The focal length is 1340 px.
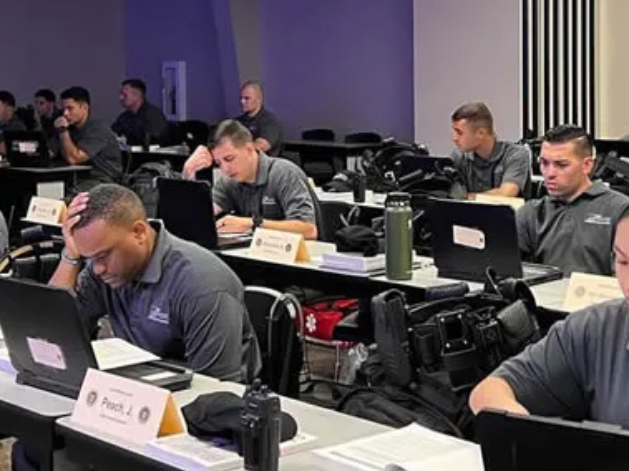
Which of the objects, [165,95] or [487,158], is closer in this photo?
[487,158]

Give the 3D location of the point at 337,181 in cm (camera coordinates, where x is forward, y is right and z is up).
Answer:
(732, 13, 29)

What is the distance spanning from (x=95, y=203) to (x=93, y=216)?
40mm

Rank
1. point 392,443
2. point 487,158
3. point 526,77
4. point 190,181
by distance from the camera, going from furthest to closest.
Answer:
point 526,77 > point 487,158 > point 190,181 > point 392,443

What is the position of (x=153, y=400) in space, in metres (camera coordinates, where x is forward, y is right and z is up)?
(2.47, -0.30, -0.30)

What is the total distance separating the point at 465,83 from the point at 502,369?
836cm

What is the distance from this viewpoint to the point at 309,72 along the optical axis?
1336cm

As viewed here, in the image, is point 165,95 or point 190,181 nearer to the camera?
point 190,181

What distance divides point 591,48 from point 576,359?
8657mm

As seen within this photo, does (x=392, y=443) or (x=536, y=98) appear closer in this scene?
(x=392, y=443)

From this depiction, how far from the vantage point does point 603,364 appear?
2467mm

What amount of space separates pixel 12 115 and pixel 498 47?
488cm

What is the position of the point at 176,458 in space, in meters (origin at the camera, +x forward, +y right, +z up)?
(2.35, -0.24, -0.39)

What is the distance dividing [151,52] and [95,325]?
475 inches

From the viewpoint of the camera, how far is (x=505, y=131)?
34.2 feet

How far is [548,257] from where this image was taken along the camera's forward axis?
4.66 metres

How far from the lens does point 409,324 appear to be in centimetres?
272

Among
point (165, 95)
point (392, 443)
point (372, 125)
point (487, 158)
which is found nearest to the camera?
point (392, 443)

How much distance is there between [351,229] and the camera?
484 centimetres

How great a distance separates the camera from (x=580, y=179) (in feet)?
15.2

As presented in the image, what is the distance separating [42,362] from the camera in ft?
9.55

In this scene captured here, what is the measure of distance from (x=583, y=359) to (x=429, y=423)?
40 cm

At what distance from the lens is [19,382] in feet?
9.81
